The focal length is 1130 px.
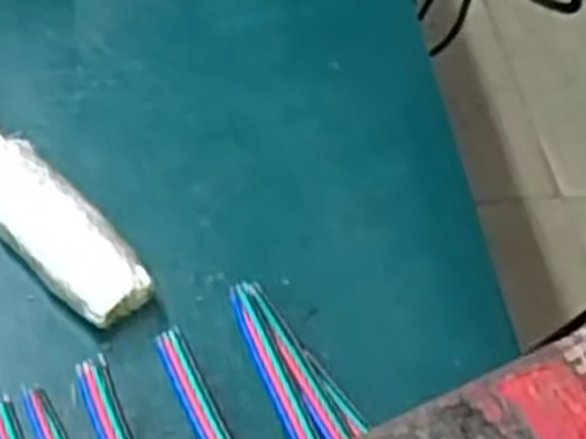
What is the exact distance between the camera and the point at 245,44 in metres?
0.33

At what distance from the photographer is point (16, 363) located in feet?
0.83

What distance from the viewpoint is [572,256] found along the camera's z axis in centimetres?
118.2

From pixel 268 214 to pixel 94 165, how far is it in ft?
0.16

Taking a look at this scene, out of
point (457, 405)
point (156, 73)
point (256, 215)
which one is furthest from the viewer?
point (156, 73)

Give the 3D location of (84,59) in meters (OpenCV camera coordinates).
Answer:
(-0.060, -0.046, 0.320)

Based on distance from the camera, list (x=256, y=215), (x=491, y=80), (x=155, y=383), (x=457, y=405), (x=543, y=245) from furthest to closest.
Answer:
(x=491, y=80)
(x=543, y=245)
(x=256, y=215)
(x=155, y=383)
(x=457, y=405)

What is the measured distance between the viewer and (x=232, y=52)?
1.065 feet

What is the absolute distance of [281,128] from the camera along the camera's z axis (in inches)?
12.03

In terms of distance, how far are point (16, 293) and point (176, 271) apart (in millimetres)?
39

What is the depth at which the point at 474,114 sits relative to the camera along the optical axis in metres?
1.29

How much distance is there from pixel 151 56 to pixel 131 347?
98mm

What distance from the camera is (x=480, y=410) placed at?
21.2cm

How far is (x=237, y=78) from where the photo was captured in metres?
0.32

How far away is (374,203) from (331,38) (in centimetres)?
6.3

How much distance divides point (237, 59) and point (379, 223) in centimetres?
7.0

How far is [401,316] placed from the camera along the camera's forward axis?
0.880 feet

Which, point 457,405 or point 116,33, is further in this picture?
point 116,33

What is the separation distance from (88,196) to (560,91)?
1107 millimetres

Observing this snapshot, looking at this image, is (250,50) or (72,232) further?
(250,50)

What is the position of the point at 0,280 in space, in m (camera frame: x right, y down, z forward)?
(-0.071, 0.015, 0.269)

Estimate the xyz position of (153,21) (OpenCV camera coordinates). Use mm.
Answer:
(-41, -59, 330)

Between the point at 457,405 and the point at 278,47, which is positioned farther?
the point at 278,47
